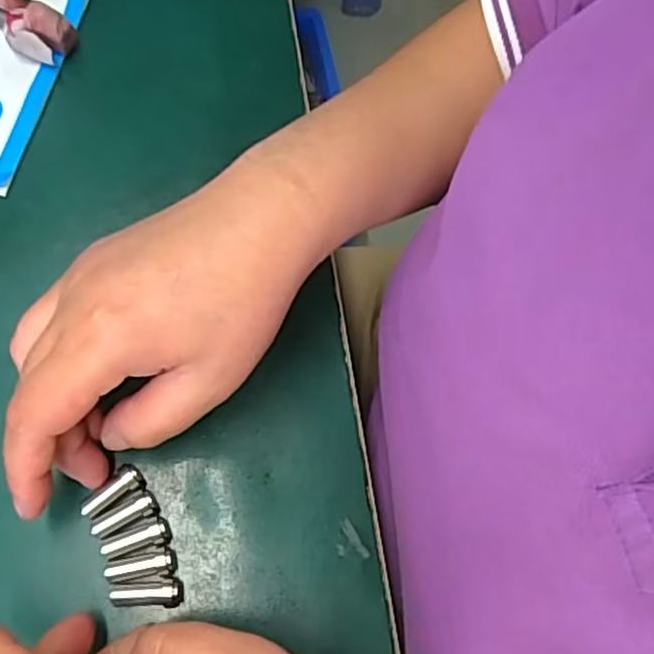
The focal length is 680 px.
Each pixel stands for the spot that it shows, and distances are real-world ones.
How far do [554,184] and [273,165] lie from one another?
0.307 feet

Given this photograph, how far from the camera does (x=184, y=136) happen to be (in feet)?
1.09

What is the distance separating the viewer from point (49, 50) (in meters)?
0.33

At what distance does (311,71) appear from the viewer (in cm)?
122.0

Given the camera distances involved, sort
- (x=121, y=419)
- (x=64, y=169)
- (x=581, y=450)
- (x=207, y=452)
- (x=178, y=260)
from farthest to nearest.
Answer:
(x=64, y=169), (x=207, y=452), (x=121, y=419), (x=178, y=260), (x=581, y=450)

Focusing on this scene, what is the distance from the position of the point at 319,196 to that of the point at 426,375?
73mm

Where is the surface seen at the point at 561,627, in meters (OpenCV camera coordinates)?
(0.064, 0.083, 0.188)

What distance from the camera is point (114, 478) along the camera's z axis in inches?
10.33

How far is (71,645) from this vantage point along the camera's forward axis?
22.9 cm

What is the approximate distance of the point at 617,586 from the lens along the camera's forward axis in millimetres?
183

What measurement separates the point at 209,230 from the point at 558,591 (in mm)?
154

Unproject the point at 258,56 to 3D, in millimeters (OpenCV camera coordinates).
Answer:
(-35, -135, 352)

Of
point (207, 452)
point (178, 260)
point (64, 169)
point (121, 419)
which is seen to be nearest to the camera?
point (178, 260)

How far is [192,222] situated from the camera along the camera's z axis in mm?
234

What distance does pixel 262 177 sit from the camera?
0.25 meters

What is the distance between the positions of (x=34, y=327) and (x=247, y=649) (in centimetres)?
13.7

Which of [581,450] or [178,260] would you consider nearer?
[581,450]

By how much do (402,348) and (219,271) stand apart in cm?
7.7

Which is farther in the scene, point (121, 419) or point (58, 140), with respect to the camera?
point (58, 140)

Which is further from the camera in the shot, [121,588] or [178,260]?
[121,588]

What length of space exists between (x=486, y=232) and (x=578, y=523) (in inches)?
3.87

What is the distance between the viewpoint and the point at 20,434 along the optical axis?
0.22m

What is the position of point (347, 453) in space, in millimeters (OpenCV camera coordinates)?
(8, 53, 284)
